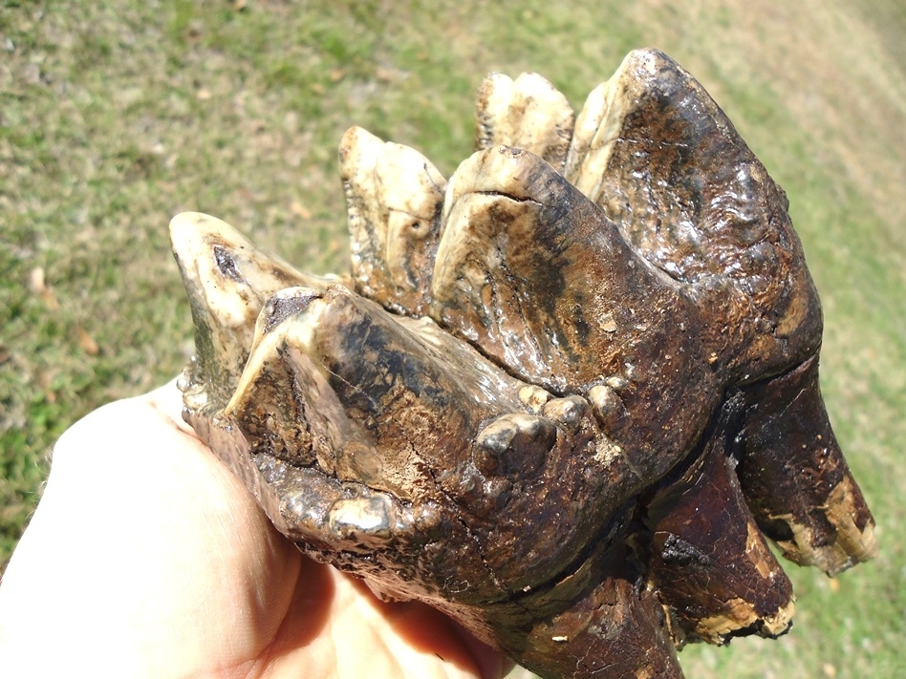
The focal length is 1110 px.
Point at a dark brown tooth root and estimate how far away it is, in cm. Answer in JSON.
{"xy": [714, 552], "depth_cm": 25.5}
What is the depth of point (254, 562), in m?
0.27
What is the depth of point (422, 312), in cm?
25.6
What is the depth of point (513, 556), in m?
0.22
